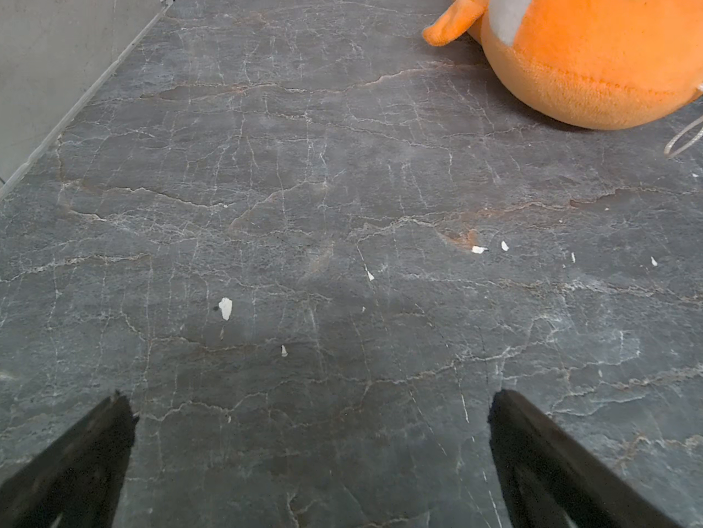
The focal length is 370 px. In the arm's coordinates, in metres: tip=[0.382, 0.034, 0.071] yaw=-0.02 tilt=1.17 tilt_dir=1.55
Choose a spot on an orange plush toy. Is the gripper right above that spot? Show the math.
Orange plush toy: pixel (606, 23)
Going straight down, the gripper lands at: (312, 458)
Gap right in the image ≈ 0.142 m
Gap up in the image ≈ 0.153 m
Image right, in the arm's axes = (cos(yaw), sin(yaw)) = (cos(-0.02), sin(-0.02)) = (1.000, -0.020)
Image up, in the arm's axes = (-sin(yaw), cos(yaw)) = (0.020, 1.000)
Move = gap right * image right + gap up * image up = 0.142 * (1.000, -0.020) + 0.153 * (0.020, 1.000) = (0.145, 0.150) m
Goal = tip + move = (0.382, 0.034) + (0.145, 0.150) = (0.527, 0.184) m
Distance to move = sqrt(0.145^2 + 0.150^2) = 0.209 m
Lined up (within 0.02 m)? 0.209 >= 0.02, so no
